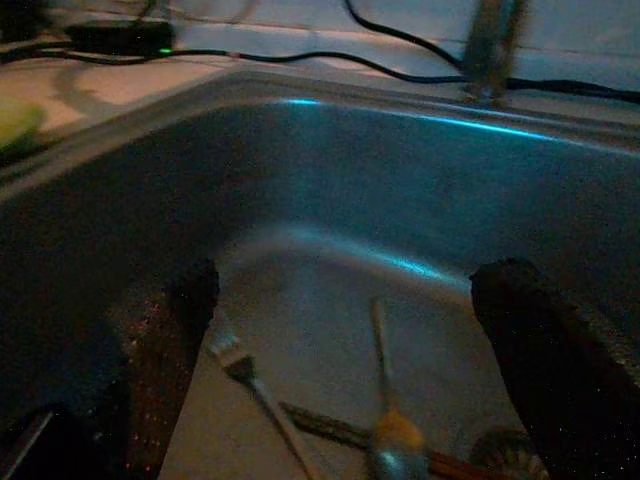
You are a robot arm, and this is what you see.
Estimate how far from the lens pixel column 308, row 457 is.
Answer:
11.7 in
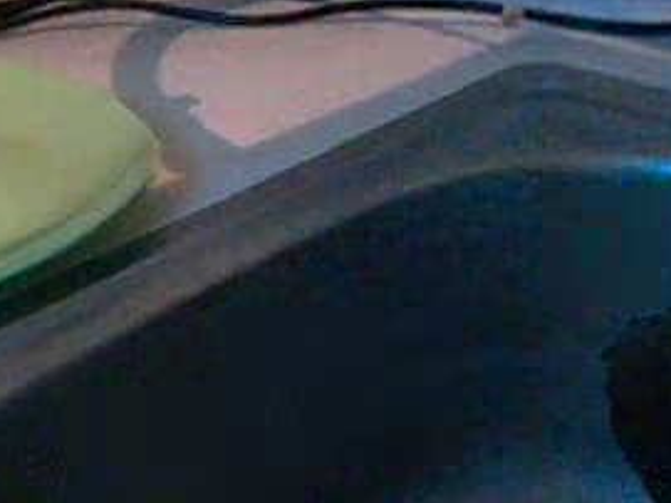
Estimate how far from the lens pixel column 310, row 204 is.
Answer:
14.7 in
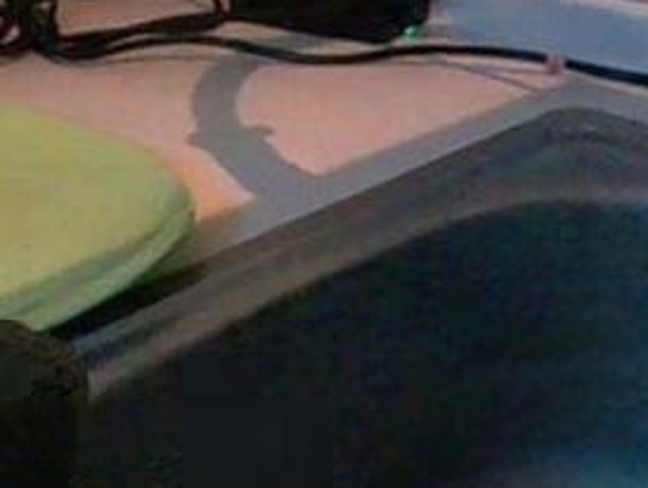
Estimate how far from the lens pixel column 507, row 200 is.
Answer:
16.2 in
